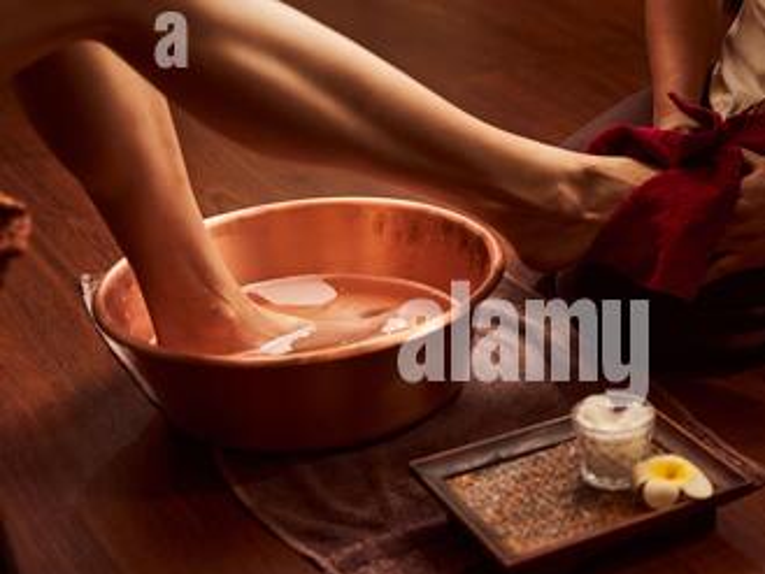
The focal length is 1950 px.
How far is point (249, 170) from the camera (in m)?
2.256
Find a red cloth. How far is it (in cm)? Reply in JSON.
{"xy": [694, 189], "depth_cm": 174.0}
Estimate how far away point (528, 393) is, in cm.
179.7
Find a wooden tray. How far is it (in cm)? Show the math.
Position in the image: (556, 496)
Opposite edges: (440, 496), (761, 482)
Size in the image = sqrt((761 - 440)^2 + (496 - 482)^2) = 321 px
Real size ≈ 26.4 cm
Distance from the camera = focal length * real size / size in the image = 1950 * 26.4 / 321 = 160.4 cm
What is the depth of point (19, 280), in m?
2.010
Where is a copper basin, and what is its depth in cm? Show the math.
Position in the image: (317, 375)
Opposite edges: (149, 393), (498, 240)
Size in the image = sqrt((498 - 149)^2 + (393 - 240)^2) = 381 px
Real size ≈ 33.2 cm
Distance from the camera = focal length * real size / size in the image = 1950 * 33.2 / 381 = 169.9 cm
